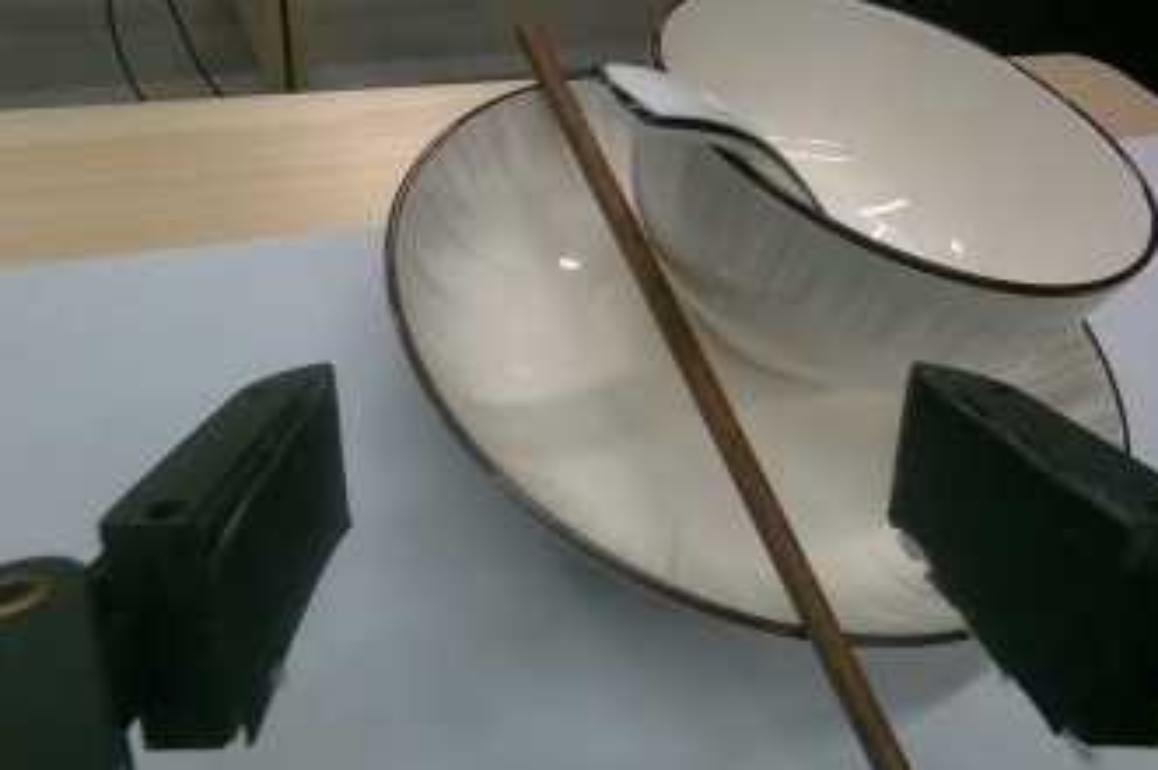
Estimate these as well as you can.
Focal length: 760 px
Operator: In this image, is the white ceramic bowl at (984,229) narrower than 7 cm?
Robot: no
